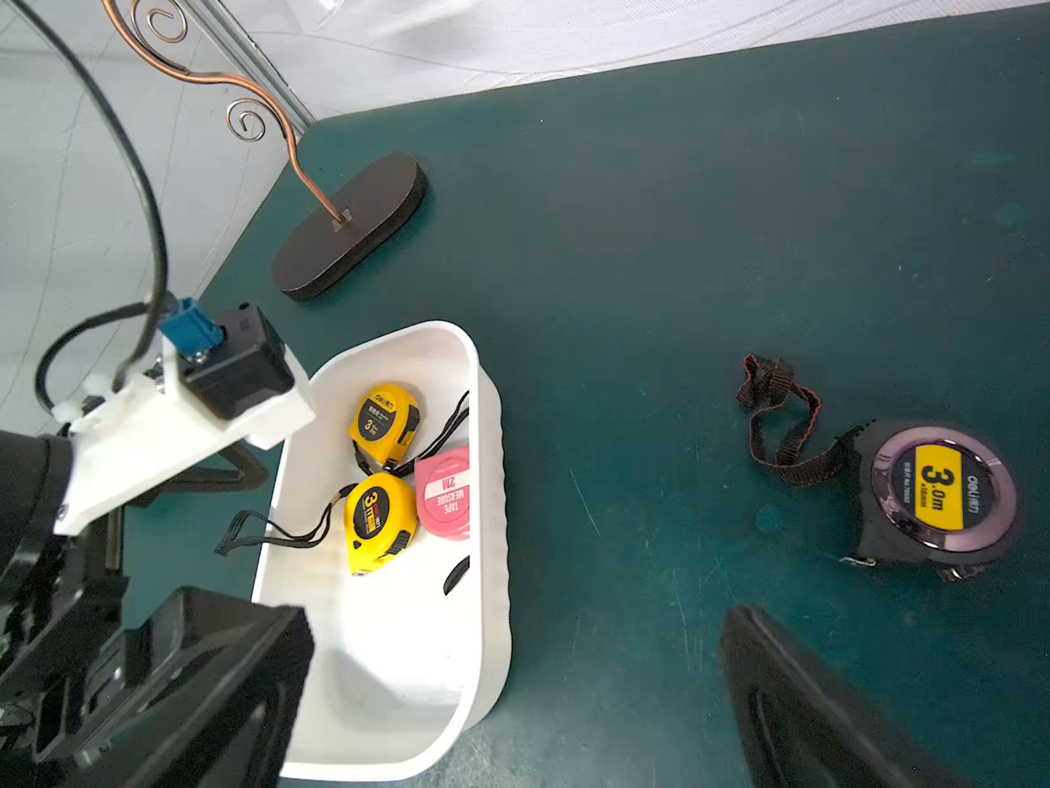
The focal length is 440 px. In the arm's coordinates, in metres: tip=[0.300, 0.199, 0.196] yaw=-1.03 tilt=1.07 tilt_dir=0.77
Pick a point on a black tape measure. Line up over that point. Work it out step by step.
Black tape measure: at (931, 482)
Going straight down, the gripper lands at: (638, 666)
Offset right in the picture ≈ 0.143 m
Offset up in the picture ≈ 0.063 m
Picture right, in the arm's axes = (cos(yaw), sin(yaw)) = (cos(-1.03), sin(-1.03)) = (0.515, -0.857)
Picture up, in the arm's axes = (-sin(yaw), cos(yaw)) = (0.857, 0.515)
Move = offset right * picture right + offset up * picture up = 0.143 * (0.515, -0.857) + 0.063 * (0.857, 0.515) = (0.128, -0.090) m
New position = tip + move = (0.300, 0.199) + (0.128, -0.090) = (0.428, 0.109) m
Distance to move = sqrt(0.128^2 + (-0.090)^2) = 0.156 m
Lined up before moving (within 0.02 m)? 0.156 >= 0.02, so no
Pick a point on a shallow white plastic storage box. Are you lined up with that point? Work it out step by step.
Shallow white plastic storage box: at (410, 660)
Going straight down, the gripper lands at: (638, 666)
Offset right in the picture ≈ -0.146 m
Offset up in the picture ≈ 0.004 m
Picture right, in the arm's axes = (cos(yaw), sin(yaw)) = (cos(-1.03), sin(-1.03)) = (0.515, -0.857)
Picture up, in the arm's axes = (-sin(yaw), cos(yaw)) = (0.857, 0.515)
Move = offset right * picture right + offset up * picture up = -0.146 * (0.515, -0.857) + 0.004 * (0.857, 0.515) = (-0.072, 0.127) m
New position = tip + move = (0.300, 0.199) + (-0.072, 0.127) = (0.228, 0.326) m
Distance to move = sqrt((-0.072)^2 + 0.127^2) = 0.146 m
Lined up (within 0.02 m)? 0.146 >= 0.02, so no
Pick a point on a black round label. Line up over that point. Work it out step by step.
Black round label: at (371, 513)
Going straight down, the gripper lands at: (638, 666)
Offset right in the picture ≈ -0.177 m
Offset up in the picture ≈ 0.092 m
Picture right, in the arm's axes = (cos(yaw), sin(yaw)) = (cos(-1.03), sin(-1.03)) = (0.515, -0.857)
Picture up, in the arm's axes = (-sin(yaw), cos(yaw)) = (0.857, 0.515)
Move = offset right * picture right + offset up * picture up = -0.177 * (0.515, -0.857) + 0.092 * (0.857, 0.515) = (-0.012, 0.199) m
New position = tip + move = (0.300, 0.199) + (-0.012, 0.199) = (0.288, 0.398) m
Distance to move = sqrt((-0.012)^2 + 0.199^2) = 0.199 m
Lined up before moving (within 0.02 m)? 0.199 >= 0.02, so no
